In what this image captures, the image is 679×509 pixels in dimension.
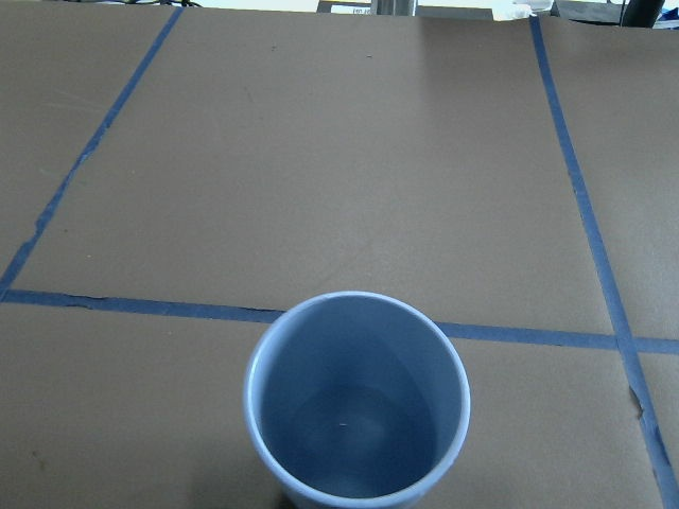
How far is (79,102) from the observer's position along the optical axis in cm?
45.1

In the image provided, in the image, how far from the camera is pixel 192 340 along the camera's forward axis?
0.30m

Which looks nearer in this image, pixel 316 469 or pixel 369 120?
pixel 316 469

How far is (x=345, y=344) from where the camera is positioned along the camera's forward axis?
0.22m

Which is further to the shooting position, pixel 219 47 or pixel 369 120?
pixel 219 47

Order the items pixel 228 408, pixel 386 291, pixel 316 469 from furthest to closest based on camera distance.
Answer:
pixel 386 291
pixel 228 408
pixel 316 469

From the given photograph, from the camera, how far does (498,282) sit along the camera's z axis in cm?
32.6

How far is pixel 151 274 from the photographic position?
1.080 feet

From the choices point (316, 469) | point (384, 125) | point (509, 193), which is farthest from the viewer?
point (384, 125)

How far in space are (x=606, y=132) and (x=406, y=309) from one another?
1.114 feet

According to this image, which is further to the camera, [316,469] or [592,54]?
[592,54]

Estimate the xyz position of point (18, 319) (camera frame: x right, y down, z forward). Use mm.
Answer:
(-202, 42, 306)

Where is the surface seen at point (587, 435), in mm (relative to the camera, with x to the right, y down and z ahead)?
(133, 98, 264)

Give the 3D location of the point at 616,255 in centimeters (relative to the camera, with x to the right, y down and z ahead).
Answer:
(19.2, 0.2, 34.2)

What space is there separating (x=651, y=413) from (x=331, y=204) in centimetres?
24.1

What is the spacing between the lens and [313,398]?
24.4cm

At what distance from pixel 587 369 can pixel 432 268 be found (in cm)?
11.0

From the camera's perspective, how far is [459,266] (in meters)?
0.33

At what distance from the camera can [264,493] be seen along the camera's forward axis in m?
0.24

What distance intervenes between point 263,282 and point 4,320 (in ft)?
0.53

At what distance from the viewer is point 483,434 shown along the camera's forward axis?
0.866 feet

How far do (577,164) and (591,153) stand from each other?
2.1 cm

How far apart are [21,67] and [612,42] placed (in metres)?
0.61
